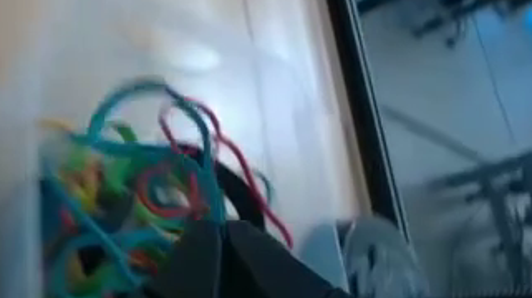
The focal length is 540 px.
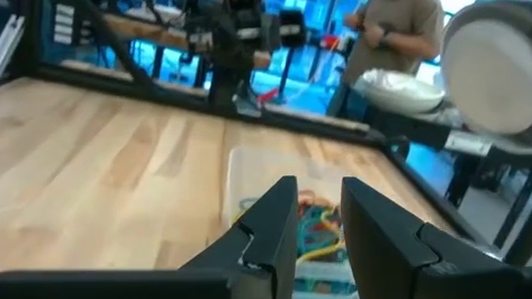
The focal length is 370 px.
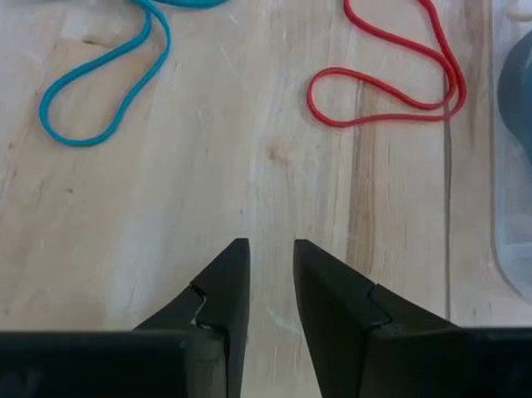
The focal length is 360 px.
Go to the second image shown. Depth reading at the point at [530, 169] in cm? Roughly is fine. 144
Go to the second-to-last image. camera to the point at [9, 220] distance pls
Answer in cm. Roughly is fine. 35
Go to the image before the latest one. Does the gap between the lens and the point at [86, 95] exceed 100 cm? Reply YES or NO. NO
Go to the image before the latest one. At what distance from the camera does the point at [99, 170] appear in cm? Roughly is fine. 46
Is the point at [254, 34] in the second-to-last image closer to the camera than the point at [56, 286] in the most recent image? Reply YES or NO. NO
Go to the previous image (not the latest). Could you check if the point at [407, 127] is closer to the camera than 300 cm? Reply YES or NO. YES
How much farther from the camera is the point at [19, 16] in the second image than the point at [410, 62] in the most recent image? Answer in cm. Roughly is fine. 48
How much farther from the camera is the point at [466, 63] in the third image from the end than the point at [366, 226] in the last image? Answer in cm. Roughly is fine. 415
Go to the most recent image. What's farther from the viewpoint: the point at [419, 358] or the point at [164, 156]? point at [164, 156]
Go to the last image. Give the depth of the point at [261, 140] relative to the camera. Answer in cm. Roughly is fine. 15
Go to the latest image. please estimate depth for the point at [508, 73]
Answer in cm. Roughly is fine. 18
